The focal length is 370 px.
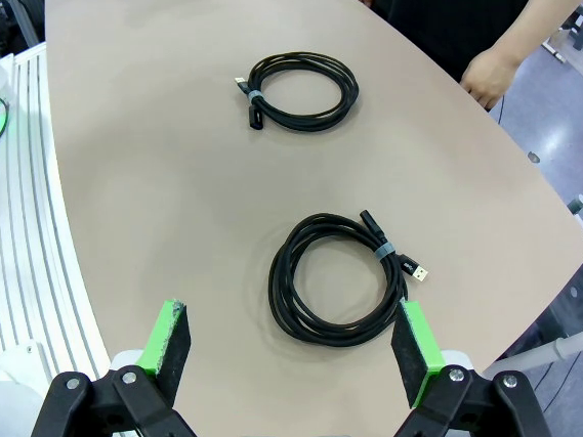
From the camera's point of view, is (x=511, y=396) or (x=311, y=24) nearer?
(x=511, y=396)

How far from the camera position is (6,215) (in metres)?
0.529

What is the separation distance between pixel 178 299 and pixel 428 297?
254 mm

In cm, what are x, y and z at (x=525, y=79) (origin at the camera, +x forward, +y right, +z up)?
(207.6, 162.8, 95.9)

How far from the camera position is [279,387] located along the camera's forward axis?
312mm

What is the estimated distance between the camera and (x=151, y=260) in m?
0.362

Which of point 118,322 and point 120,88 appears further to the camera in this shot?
point 120,88

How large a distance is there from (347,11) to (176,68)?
0.342 metres

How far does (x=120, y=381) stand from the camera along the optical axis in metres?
0.082

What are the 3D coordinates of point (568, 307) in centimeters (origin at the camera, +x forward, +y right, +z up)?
(85.4, 82.1, -26.3)

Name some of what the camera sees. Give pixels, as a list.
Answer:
- table-edge cable (279,289)

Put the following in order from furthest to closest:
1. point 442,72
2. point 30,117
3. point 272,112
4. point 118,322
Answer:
point 30,117
point 442,72
point 272,112
point 118,322

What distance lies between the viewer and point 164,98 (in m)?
0.475

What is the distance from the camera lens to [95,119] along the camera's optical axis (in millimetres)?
453

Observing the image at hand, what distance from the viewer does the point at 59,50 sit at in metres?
0.536

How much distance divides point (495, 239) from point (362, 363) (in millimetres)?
224

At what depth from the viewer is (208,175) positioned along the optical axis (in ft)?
1.366

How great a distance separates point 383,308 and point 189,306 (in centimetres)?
18.6
